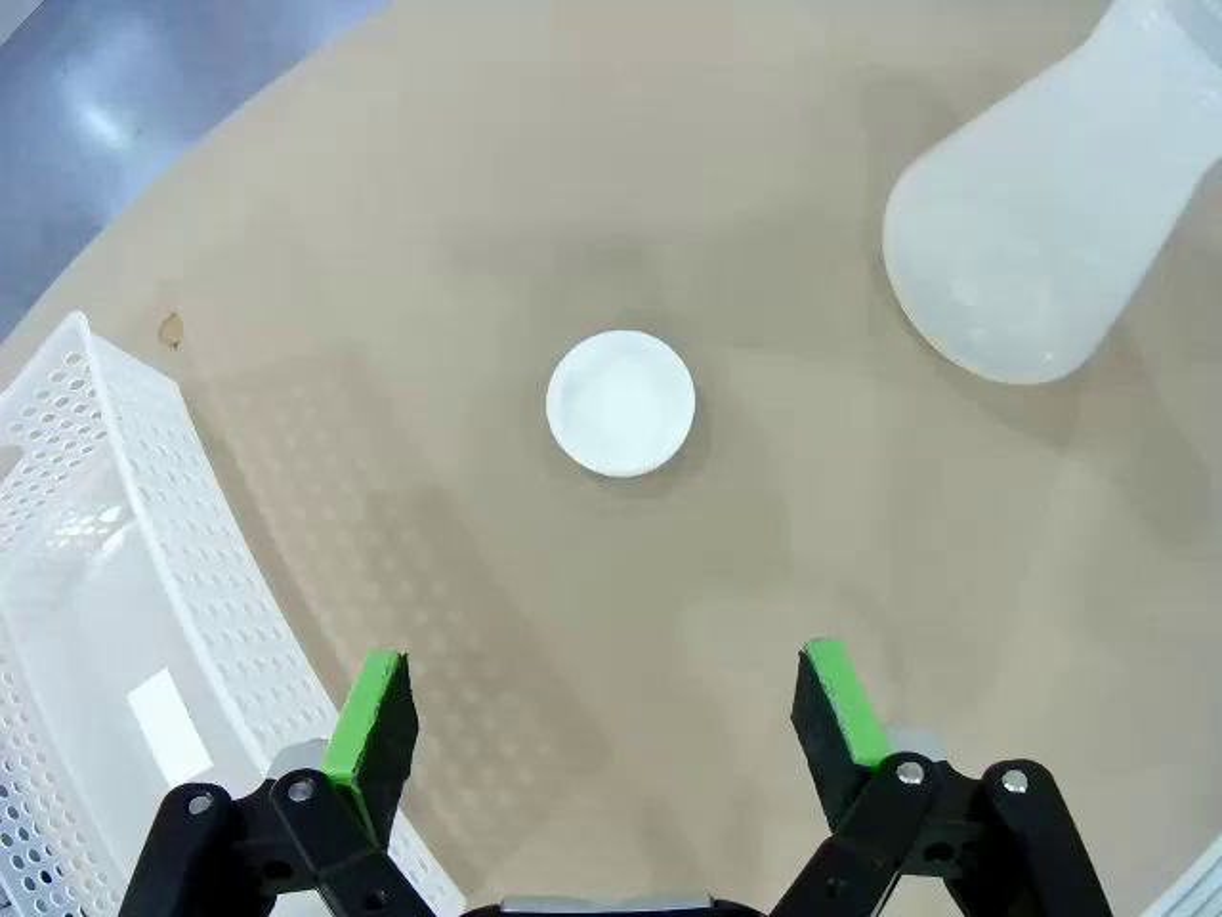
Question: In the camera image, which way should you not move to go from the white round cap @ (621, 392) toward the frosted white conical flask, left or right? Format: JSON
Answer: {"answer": "left"}

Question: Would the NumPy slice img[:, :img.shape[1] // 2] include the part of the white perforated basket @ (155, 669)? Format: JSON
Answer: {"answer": "yes"}

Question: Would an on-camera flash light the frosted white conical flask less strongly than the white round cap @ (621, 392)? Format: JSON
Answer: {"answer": "no"}

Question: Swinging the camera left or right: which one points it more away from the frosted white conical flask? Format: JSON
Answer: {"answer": "left"}

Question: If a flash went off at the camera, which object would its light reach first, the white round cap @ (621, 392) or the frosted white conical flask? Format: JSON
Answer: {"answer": "the frosted white conical flask"}

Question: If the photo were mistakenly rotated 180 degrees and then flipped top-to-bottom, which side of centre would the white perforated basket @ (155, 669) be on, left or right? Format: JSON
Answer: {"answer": "right"}

